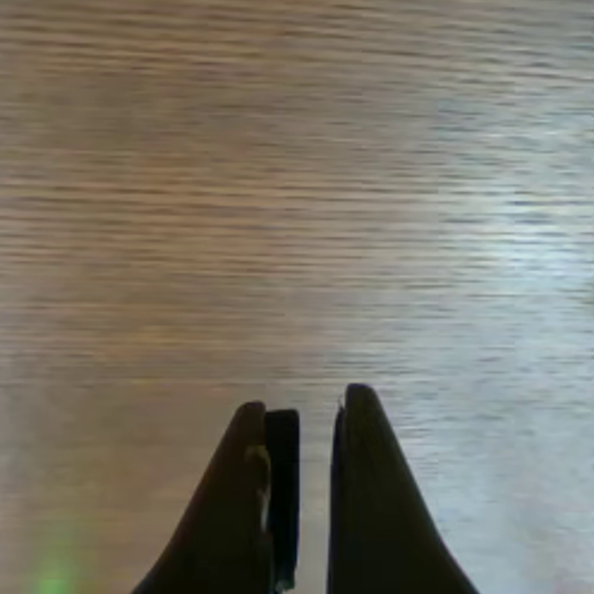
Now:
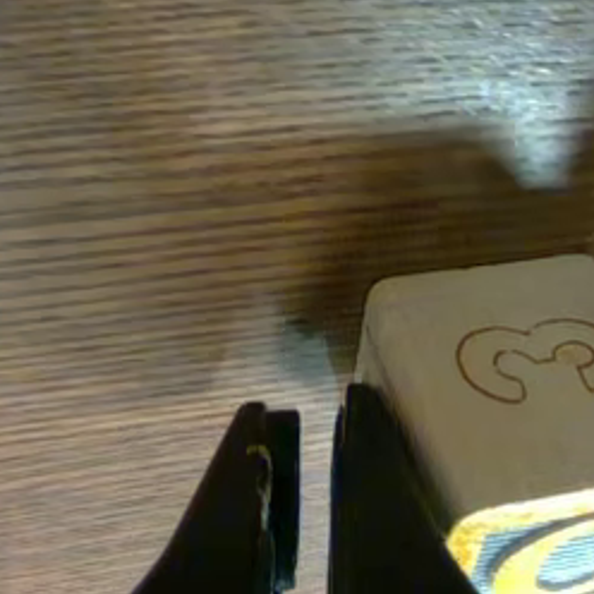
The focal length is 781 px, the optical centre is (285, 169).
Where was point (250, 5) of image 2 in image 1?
out of view
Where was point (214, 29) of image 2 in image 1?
out of view
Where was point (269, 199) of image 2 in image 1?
out of view
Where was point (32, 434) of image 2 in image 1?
[506, 348]
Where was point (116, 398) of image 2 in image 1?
[562, 333]
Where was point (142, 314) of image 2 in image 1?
out of view
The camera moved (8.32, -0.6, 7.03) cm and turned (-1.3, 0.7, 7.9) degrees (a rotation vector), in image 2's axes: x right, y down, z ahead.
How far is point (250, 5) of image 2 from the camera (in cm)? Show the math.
Same point in image 1: out of view, so can't triangulate
Depth by eye: about 6.9 cm
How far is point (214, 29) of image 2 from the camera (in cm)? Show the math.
Same point in image 1: out of view, so can't triangulate
Depth by eye: about 7.0 cm
